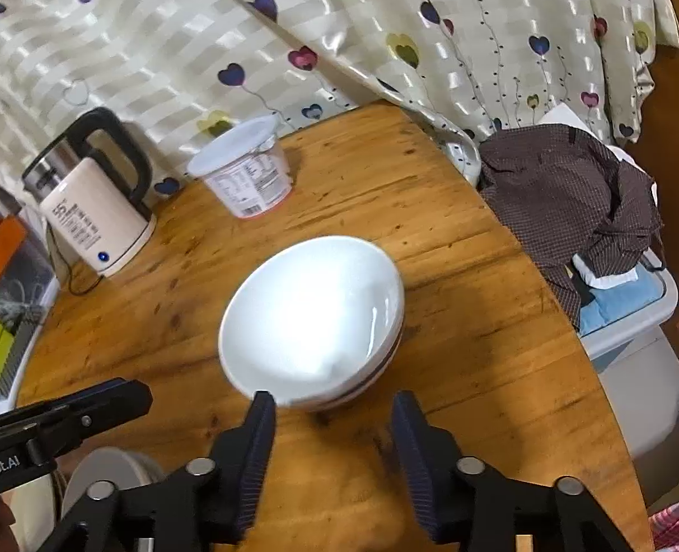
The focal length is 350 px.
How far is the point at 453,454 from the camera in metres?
0.078

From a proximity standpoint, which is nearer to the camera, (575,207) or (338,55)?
(338,55)

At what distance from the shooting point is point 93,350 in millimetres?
361

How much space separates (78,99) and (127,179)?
0.181 meters

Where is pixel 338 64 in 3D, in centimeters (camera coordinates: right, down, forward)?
(0.1, -30.9, 43.4)

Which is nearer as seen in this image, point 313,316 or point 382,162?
point 313,316

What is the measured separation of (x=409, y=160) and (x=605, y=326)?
44.4 cm

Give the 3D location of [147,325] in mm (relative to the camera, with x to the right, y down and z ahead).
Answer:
(-217, 52, 344)

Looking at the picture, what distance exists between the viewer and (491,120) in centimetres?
57.0

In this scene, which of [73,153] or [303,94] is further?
[303,94]

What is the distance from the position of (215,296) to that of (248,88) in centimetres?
40.9

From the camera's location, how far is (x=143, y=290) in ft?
1.305

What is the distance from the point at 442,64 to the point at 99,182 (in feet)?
1.897

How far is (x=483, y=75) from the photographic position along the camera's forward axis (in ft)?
1.842

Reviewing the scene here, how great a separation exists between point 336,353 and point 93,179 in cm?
45.6

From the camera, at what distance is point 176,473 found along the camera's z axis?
0.065 metres

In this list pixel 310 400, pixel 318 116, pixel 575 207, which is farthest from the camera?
pixel 318 116

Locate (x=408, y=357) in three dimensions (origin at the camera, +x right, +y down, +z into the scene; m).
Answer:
(0.044, 0.051, 0.213)

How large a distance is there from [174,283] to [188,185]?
0.286 metres

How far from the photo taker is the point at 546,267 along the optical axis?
1.632ft

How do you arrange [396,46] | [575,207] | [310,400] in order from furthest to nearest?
[396,46] → [575,207] → [310,400]

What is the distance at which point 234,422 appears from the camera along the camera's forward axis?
8.83 inches

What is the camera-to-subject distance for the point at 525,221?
0.527 meters
